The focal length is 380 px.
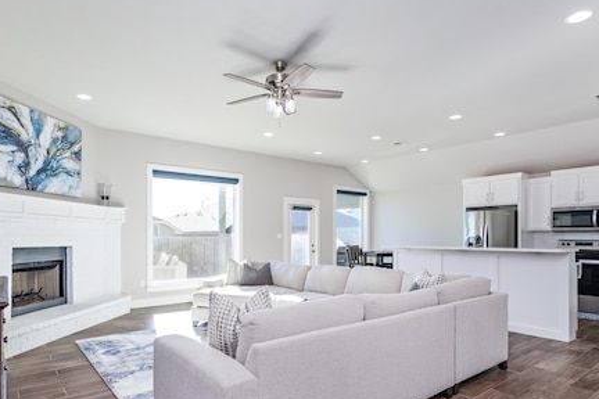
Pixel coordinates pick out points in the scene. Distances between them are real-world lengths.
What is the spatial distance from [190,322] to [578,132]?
238 inches

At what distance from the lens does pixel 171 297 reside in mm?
6139

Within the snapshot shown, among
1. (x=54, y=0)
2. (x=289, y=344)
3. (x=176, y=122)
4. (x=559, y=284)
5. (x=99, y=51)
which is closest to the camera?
(x=289, y=344)

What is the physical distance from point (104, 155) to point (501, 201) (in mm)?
6600

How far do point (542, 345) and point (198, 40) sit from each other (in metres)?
4.45

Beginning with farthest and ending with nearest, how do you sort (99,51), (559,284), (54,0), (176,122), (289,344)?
1. (176,122)
2. (559,284)
3. (99,51)
4. (54,0)
5. (289,344)

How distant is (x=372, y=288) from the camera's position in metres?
4.05

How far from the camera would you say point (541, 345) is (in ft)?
13.0

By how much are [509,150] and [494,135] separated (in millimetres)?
591

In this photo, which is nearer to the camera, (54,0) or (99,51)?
(54,0)

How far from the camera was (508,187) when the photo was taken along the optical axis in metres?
6.87

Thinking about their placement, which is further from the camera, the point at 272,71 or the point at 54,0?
the point at 272,71

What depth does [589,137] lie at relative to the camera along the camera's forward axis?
18.9 ft

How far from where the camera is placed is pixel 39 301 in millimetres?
4359

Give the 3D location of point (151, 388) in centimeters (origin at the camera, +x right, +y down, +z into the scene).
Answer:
(-113, 145, 277)

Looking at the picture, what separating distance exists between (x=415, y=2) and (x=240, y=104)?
8.14ft

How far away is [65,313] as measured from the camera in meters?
4.20

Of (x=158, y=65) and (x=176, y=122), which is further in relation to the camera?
(x=176, y=122)

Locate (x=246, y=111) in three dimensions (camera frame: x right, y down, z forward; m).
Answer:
(-0.68, -1.09, 4.93)

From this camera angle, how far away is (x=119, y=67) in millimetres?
3661

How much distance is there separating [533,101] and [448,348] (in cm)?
346

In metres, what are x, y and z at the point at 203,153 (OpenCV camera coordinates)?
(-1.69, -0.78, 6.72)

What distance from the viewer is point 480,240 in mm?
7038
